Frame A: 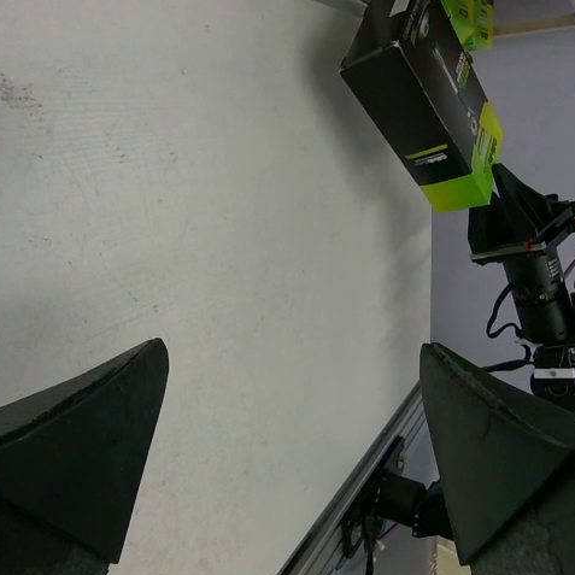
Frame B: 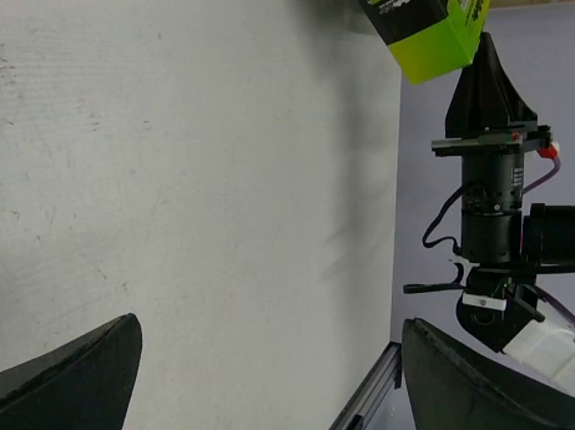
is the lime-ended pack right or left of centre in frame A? right
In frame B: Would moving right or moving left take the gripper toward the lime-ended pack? right
